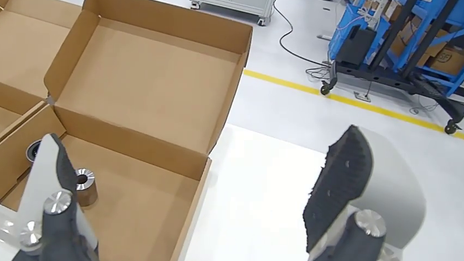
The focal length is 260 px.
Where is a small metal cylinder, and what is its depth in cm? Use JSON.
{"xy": [86, 188], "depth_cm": 39.4}
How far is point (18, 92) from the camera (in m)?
0.51
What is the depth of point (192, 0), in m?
2.85
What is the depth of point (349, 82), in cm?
211.3
